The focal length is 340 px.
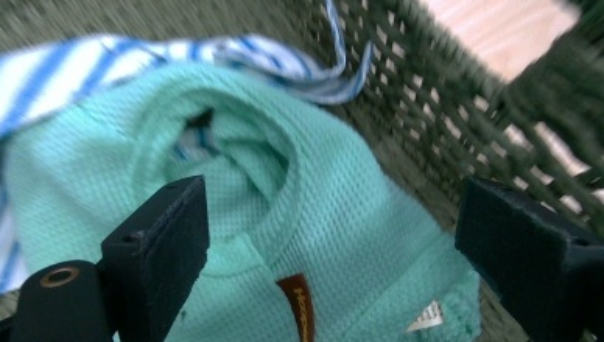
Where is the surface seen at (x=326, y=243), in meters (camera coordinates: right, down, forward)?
(0.009, 0.026, 0.123)

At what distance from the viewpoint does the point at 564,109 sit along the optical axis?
8.2 centimetres

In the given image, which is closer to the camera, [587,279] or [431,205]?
[587,279]

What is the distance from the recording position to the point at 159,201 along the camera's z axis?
3.16 inches

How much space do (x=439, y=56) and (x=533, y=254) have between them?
6.6 cm

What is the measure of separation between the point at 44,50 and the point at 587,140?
0.16 meters

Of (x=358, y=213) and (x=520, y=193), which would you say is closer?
(x=520, y=193)

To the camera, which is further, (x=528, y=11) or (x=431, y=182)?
(x=528, y=11)

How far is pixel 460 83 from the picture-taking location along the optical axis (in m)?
0.11

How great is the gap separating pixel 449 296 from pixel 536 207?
0.209 ft

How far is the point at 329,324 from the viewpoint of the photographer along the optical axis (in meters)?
0.12

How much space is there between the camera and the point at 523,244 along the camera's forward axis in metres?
0.07

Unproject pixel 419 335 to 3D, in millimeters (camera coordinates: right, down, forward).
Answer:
(43, 61, 123)

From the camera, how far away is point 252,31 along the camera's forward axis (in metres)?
0.18

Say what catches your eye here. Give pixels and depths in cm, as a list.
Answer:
- woven basket wall [442, 97]: 11.9 cm
- blue-and-white striped cloth [91, 67]: 11.4 cm
- small brown label [299, 303]: 12.2 cm
- mint-green shirt [301, 213]: 12.3 cm

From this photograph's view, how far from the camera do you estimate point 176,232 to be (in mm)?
78

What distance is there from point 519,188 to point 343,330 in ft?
0.26

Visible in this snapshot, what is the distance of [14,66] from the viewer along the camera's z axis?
0.11m
